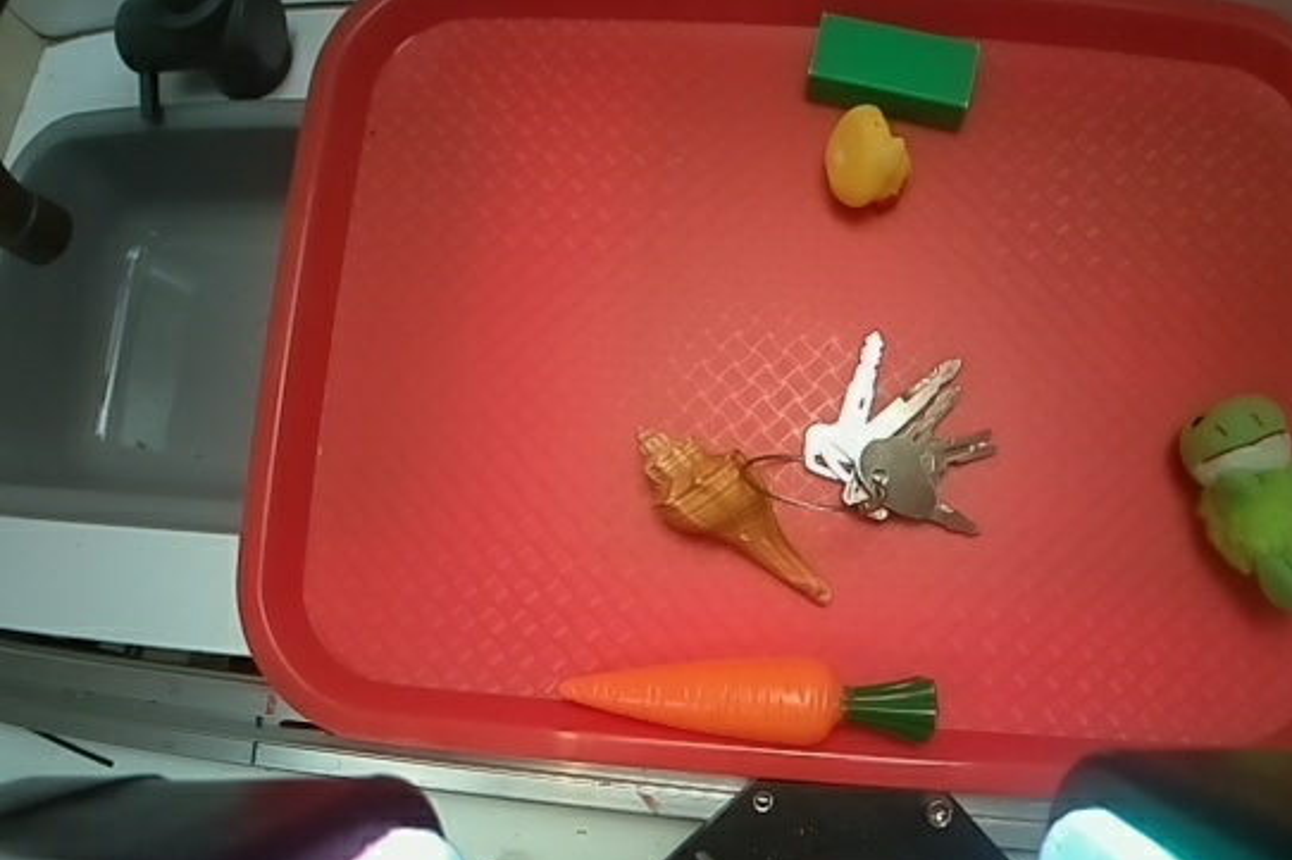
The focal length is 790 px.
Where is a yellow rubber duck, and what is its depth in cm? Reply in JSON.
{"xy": [866, 158], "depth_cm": 27.8}
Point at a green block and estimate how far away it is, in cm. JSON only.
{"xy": [895, 70], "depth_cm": 28.5}
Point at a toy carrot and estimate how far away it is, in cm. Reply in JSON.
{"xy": [742, 699], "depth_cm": 26.6}
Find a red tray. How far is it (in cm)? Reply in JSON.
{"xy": [480, 246], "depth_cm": 29.9}
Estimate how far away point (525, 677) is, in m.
0.285
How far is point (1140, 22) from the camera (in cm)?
28.5
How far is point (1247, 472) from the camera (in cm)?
25.6
